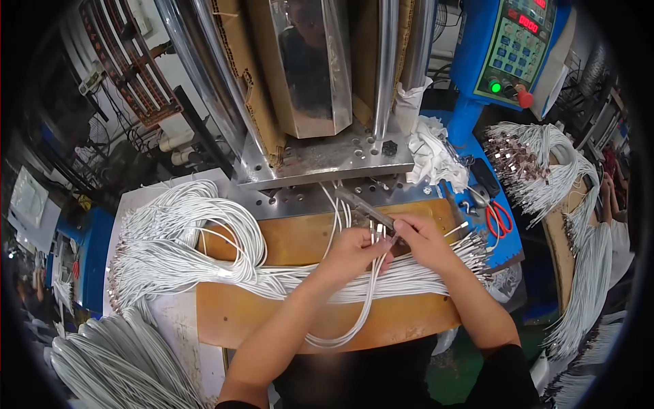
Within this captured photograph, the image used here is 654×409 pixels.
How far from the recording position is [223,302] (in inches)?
13.44

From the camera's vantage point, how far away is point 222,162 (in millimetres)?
424

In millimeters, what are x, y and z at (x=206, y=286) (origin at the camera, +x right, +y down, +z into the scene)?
(-240, 166, 359)

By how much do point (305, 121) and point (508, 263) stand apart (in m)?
0.486

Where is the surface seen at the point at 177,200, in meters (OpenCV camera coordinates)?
(-0.371, -0.012, 0.442)

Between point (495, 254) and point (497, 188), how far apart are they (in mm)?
164

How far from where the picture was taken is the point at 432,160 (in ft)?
1.343

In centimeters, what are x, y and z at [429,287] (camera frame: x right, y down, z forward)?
(18.4, 14.2, 30.9)

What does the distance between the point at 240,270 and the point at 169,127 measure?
1.136m

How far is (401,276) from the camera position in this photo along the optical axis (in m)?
0.322

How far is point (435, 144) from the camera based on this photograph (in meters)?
0.405

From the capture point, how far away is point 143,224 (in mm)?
433

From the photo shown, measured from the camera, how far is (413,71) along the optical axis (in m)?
0.270

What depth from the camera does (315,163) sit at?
0.312 metres

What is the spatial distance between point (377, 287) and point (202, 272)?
31.2 cm

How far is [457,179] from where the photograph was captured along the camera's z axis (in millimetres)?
390
